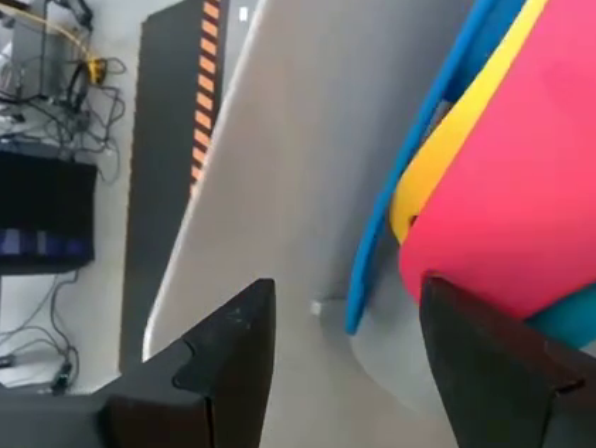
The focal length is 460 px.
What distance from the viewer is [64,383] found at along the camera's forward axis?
6.845 feet

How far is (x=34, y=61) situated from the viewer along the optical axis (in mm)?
2233

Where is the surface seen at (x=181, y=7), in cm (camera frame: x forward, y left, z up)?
(165.6, 41.8, 77.8)

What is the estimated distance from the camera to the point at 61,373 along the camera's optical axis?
6.804 ft

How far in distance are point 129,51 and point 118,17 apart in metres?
0.213

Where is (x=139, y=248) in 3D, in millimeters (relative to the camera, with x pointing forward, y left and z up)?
(1753, 601, -94)

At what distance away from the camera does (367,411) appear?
0.483 feet

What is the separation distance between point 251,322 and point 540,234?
0.182 feet

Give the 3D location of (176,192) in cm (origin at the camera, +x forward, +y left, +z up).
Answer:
(161.6, 42.6, 11.1)

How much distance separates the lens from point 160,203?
167.7 centimetres

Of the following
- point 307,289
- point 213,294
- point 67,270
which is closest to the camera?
point 213,294

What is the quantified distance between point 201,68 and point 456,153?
159.8 cm

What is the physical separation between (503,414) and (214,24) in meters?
1.645

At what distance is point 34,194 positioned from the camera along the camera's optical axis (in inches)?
71.63

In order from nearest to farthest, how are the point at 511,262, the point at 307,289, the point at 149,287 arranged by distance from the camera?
the point at 511,262 < the point at 307,289 < the point at 149,287

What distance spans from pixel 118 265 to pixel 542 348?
1938 mm

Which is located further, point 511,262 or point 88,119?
point 88,119

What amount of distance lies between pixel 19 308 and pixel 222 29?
176.5cm

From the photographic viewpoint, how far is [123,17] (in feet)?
6.314

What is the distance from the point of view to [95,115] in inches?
79.74

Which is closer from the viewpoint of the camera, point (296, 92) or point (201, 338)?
point (201, 338)

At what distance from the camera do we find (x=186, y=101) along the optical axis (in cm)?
161.2

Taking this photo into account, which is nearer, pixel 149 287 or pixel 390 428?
pixel 390 428
